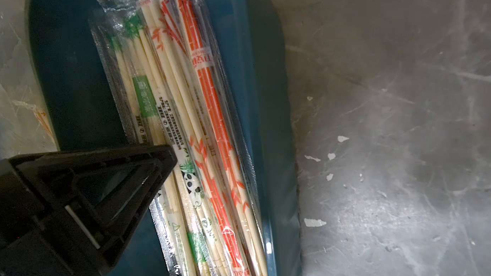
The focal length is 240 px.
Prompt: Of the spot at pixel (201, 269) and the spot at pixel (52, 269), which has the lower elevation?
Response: the spot at pixel (201, 269)

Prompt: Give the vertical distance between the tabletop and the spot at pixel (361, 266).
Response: 0.0 cm

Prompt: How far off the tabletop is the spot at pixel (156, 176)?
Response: 4.6 cm

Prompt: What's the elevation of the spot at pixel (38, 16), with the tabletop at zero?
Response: 6.4 cm

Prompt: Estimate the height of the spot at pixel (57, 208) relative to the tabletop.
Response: 9.9 cm

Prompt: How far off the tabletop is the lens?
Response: 15.3 cm

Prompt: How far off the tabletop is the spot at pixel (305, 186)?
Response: 0.0 cm

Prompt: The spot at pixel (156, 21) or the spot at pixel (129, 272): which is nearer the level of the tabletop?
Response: the spot at pixel (156, 21)

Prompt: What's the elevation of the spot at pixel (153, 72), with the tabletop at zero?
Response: 2.9 cm

